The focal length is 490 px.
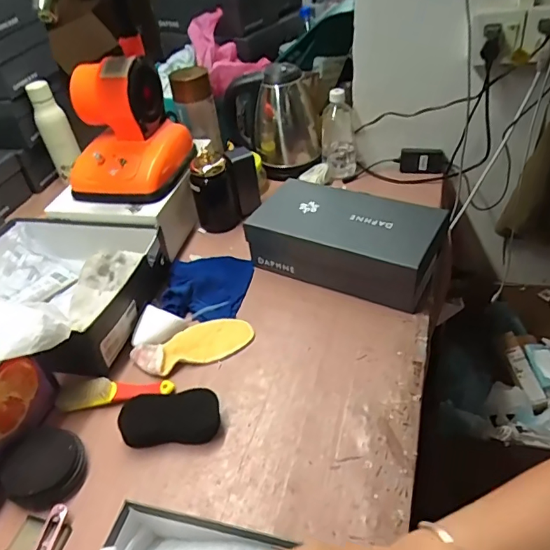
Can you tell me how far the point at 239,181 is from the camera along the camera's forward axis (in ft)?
3.078

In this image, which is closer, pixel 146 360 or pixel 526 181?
pixel 146 360

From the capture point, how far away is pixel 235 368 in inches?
28.14

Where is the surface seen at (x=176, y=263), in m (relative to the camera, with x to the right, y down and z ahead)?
(-0.174, -0.020, 0.861)

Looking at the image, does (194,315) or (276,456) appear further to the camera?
(194,315)

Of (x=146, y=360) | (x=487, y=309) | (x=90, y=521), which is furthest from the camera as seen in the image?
(x=487, y=309)

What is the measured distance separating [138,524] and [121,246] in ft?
1.636

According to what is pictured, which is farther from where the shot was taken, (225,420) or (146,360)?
(146,360)

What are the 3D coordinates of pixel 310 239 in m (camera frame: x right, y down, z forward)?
(0.055, -0.056, 0.761)

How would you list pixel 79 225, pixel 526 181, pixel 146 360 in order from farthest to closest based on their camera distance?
pixel 526 181, pixel 79 225, pixel 146 360

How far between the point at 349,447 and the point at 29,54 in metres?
0.992

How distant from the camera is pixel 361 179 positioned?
107.1 cm

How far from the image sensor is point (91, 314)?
78.5cm

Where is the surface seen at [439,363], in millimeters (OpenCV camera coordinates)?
(397, 213, 1180)

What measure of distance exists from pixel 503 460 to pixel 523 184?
22.92 inches

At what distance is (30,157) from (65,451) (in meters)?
0.751

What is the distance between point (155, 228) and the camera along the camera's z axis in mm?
827

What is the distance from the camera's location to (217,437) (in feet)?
2.056

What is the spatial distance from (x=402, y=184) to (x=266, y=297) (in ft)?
1.474

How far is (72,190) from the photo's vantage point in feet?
2.878

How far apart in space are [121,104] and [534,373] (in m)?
1.004

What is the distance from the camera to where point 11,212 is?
3.628 feet

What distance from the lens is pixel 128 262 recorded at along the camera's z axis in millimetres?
824
